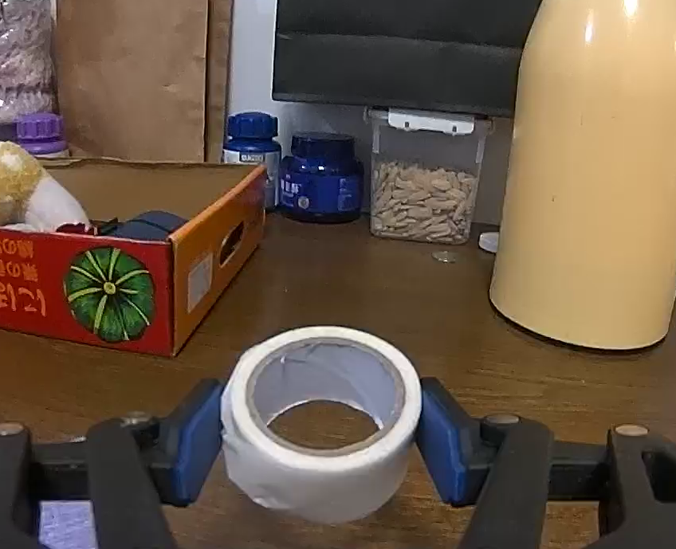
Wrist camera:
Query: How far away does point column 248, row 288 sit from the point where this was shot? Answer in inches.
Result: Roughly 17.0 inches
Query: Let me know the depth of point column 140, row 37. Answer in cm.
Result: Roughly 56.1 centimetres
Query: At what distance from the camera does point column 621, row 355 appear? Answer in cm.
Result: Roughly 36.1 centimetres
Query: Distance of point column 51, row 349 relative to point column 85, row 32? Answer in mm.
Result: Roughly 421 millimetres
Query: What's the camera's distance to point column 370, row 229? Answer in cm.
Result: Roughly 58.3 centimetres
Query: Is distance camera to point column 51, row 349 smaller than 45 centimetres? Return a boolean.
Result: True
